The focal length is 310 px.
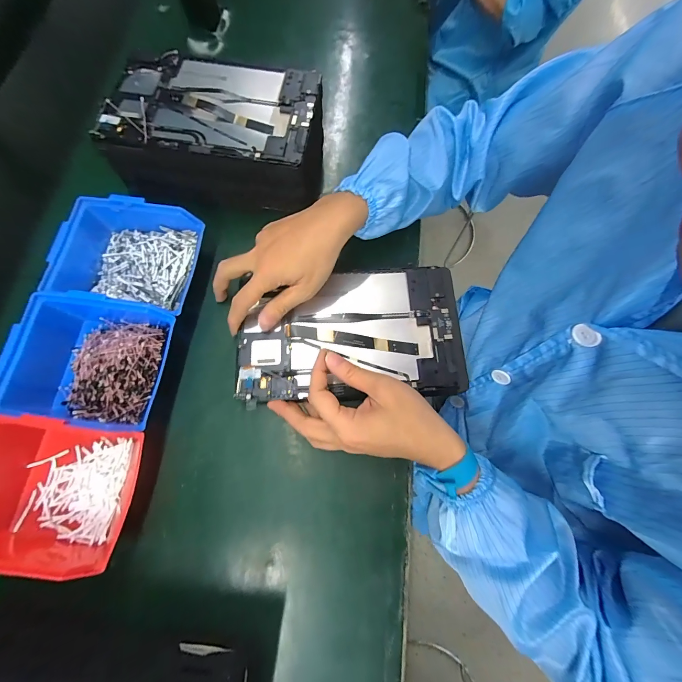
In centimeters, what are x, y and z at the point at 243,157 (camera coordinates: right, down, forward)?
(-10.8, -20.4, 34.6)

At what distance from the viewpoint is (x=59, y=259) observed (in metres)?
0.329

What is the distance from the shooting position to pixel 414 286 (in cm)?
36.9

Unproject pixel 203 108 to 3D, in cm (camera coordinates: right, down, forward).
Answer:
(-16.0, -27.1, 36.3)

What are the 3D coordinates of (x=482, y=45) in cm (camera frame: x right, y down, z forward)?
(28.7, -60.1, 63.4)

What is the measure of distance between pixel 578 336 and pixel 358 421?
188 mm

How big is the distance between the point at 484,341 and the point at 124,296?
426mm

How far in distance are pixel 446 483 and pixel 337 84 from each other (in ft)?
1.922

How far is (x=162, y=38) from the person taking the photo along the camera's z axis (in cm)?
68.0

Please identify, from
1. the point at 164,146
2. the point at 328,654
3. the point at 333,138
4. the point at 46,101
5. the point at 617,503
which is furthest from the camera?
the point at 46,101

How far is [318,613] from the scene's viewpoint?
11.75 inches

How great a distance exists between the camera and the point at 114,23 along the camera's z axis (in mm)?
653

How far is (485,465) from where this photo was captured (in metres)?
0.289

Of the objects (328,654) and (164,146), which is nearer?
(328,654)

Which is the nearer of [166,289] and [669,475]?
[669,475]

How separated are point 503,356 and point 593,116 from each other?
0.719 feet

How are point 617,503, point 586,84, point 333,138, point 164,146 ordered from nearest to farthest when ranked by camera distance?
point 617,503 → point 586,84 → point 164,146 → point 333,138

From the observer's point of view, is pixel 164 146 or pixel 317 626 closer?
pixel 317 626

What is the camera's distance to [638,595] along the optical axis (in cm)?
22.4

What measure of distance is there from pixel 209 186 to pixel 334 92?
277 mm

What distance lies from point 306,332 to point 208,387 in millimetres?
134

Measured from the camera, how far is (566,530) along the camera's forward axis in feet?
0.941

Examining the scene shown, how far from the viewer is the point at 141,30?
0.667m
